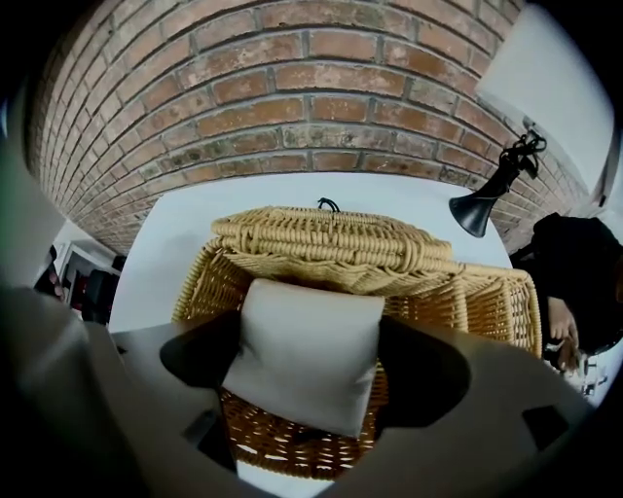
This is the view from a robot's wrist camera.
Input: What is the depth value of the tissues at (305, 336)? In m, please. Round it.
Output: Approximately 0.08m
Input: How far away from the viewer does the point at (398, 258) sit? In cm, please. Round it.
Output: Approximately 8cm
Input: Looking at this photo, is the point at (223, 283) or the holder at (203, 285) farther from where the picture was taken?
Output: The point at (223, 283)
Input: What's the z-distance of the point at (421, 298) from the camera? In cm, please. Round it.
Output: Approximately 11cm
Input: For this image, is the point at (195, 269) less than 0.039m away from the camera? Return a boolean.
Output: False
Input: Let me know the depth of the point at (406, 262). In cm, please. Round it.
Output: Approximately 7cm
